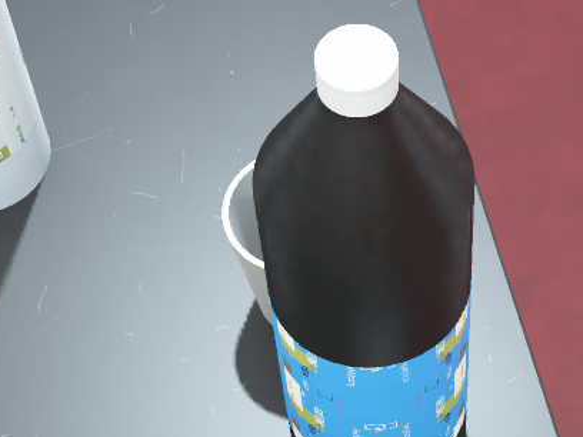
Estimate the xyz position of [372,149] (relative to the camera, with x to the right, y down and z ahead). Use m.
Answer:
(0.030, -0.025, 0.662)

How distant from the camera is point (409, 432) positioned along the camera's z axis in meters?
0.813

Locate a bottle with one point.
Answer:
(369, 277)

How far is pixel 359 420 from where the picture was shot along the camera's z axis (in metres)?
0.798

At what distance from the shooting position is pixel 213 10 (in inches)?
41.71

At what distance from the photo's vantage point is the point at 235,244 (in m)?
0.874

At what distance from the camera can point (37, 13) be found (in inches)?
42.00

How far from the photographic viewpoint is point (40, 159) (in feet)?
3.264

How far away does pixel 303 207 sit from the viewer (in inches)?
26.91

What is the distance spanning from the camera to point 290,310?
0.741m
